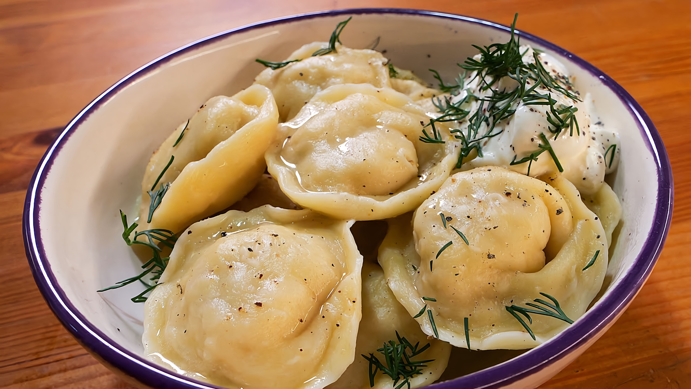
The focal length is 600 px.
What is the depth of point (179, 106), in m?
0.190
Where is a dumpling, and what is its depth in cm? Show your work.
Pixel: (497, 257)
Opposite edges: (385, 272), (604, 243)
Span in the image = √((604 − 385)² + (272 − 243)²) = 221 px
Physical span ≈ 5.1 cm
Depth = focal length × physical span / span in the image = 600 × 5.1 / 221 = 13.8 cm
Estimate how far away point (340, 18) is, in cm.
19.8
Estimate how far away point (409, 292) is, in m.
0.138
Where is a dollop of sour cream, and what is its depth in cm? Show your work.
Pixel: (536, 124)
Opposite edges: (452, 96), (616, 162)
Span in the image = √((616 − 452)² + (162 − 96)²) = 177 px
Physical span ≈ 4.5 cm
Depth = focal length × physical span / span in the image = 600 × 4.5 / 177 = 15.3 cm
